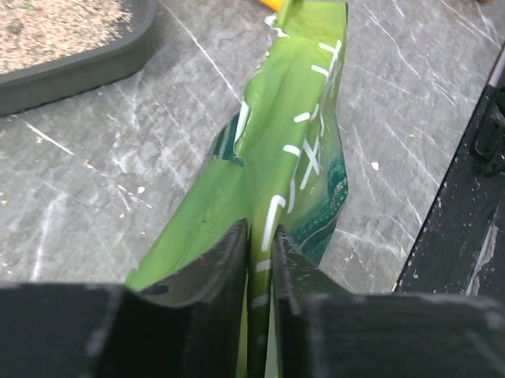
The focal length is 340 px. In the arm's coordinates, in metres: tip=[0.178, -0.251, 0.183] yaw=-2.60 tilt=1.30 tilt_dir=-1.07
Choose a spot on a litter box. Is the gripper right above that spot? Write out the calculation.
Litter box: at (39, 85)
Going straight down, the gripper lands at: (260, 230)
Gap right in the image ~ -0.196 m
Gap up in the image ~ 0.163 m
Image right, in the arm's axes = (cos(yaw), sin(yaw)) = (cos(-2.60), sin(-2.60)) = (-0.857, -0.516)
Image up, in the arm's axes = (-sin(yaw), cos(yaw)) = (0.516, -0.857)
Move = gap right * image right + gap up * image up = -0.196 * (-0.857, -0.516) + 0.163 * (0.516, -0.857) = (0.252, -0.039) m
Goal = tip + move = (0.178, -0.251) + (0.252, -0.039) = (0.430, -0.290) m
Length of the move = sqrt(0.252**2 + (-0.039)**2) = 0.255 m
Lined up (within 0.02 m)? 0.255 >= 0.02, so no
